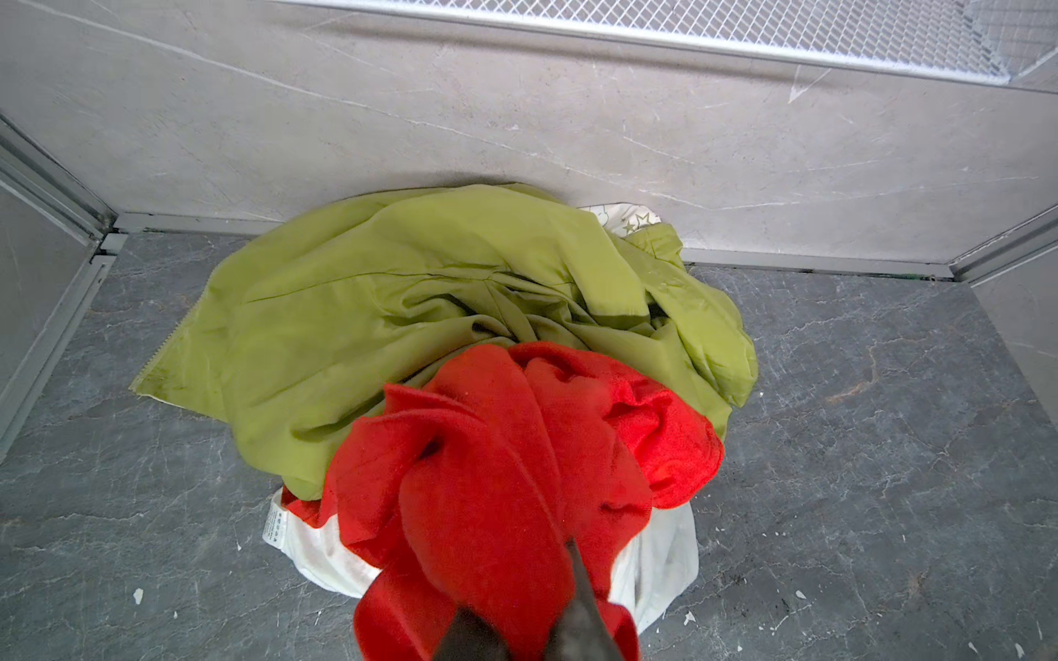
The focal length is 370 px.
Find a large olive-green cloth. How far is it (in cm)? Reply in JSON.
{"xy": [394, 278], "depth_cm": 29.1}
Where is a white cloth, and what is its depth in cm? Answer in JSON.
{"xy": [656, 565], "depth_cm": 31.4}
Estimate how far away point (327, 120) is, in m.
0.353
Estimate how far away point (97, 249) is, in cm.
43.5
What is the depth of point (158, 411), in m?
0.350
